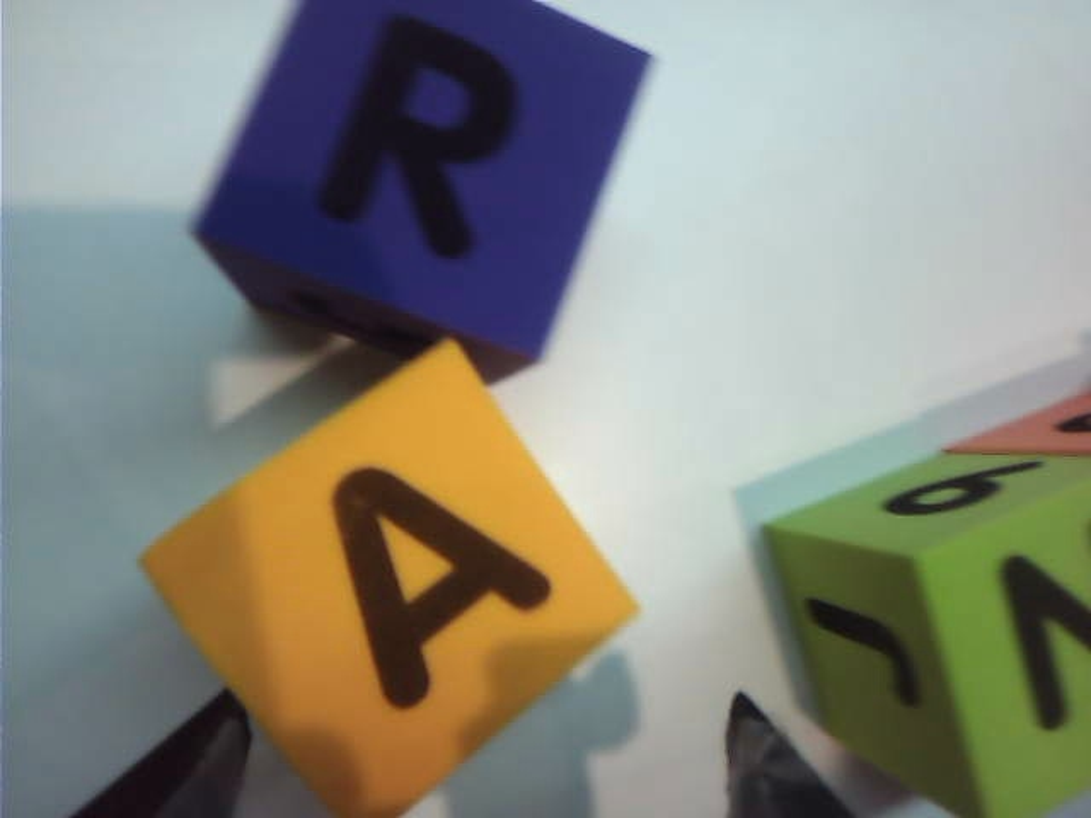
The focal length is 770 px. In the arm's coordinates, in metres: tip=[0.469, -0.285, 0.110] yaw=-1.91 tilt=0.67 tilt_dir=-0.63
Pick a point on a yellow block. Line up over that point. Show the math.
Yellow block: at (387, 578)
Where the gripper would land: (482, 717)
Offset right in the picture ≈ -0.012 m
Offset up in the picture ≈ 0.017 m
Picture right, in the arm's axes = (cos(yaw), sin(yaw)) = (cos(-1.91), sin(-1.91)) = (-0.333, -0.943)
Picture up, in the arm's axes = (-sin(yaw), cos(yaw)) = (0.943, -0.333)
Move = offset right × picture right + offset up × picture up = -0.012 × (-0.333, -0.943) + 0.017 × (0.943, -0.333) = (0.020, 0.006) m
Goal = tip + move = (0.469, -0.285) + (0.020, 0.006) = (0.489, -0.279) m
Distance to move = √(0.020² + 0.006²) = 0.021 m
Lined up already (within 0.02 m)? 0.021 ≥ 0.02, so no
